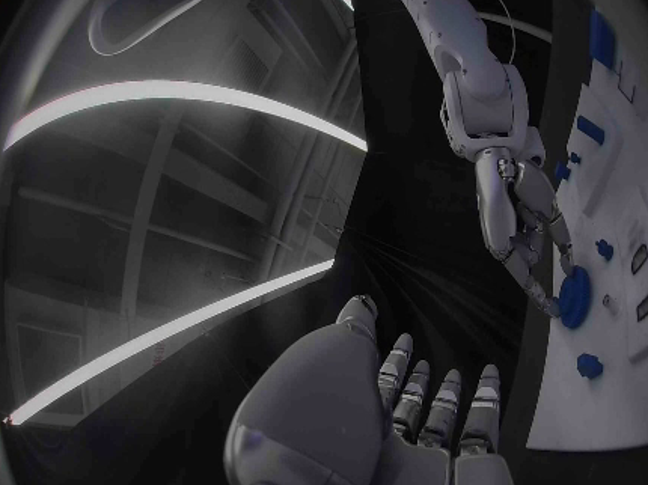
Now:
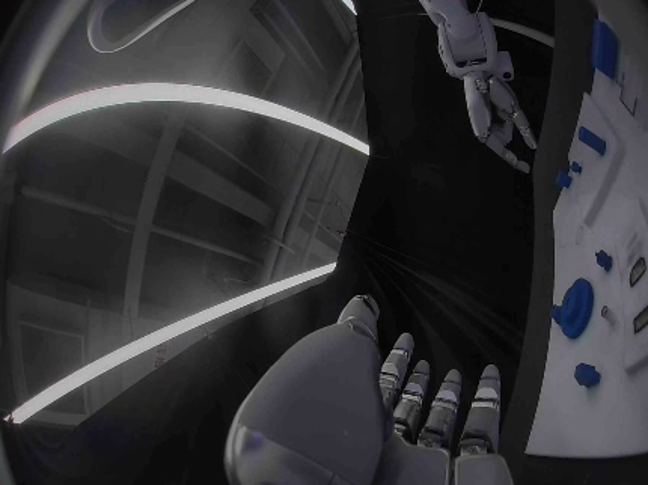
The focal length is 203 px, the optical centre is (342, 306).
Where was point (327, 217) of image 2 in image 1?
[325, 214]
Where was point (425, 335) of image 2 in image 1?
[425, 332]
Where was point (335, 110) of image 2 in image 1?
[332, 106]
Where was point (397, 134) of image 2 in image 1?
[395, 131]
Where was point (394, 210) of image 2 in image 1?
[392, 206]
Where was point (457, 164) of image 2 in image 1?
[455, 161]
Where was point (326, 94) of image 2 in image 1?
[323, 90]
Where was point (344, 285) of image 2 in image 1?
[342, 282]
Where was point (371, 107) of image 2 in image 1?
[369, 103]
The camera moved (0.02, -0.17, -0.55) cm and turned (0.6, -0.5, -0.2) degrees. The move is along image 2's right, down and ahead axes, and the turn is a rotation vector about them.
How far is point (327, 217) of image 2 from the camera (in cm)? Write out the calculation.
Same point in image 1: (325, 214)
Lens distortion: too large to triangulate
Depth by eye: about 298.1 cm
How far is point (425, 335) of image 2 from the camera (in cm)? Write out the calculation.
Same point in image 1: (425, 332)
Lens distortion: small
With the camera's turn undone = (425, 332) rotated by (-0.6, 0.5, 0.2) degrees = (427, 335)
Shift in x = 427 - 425 = 2 px, too small to triangulate
Depth by eye: about 92.2 cm
